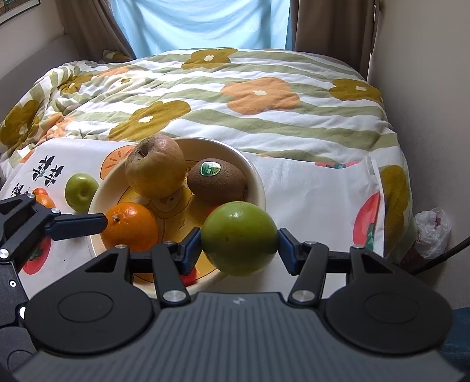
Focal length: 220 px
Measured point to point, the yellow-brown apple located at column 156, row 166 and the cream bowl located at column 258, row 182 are 10.5 centimeters apart.
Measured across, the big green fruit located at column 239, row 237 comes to 4.5 centimeters.
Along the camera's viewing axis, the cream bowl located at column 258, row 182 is 22.4 centimeters out.
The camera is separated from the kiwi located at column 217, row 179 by 22.3 centimeters.
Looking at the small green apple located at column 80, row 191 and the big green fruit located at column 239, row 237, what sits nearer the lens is the big green fruit.
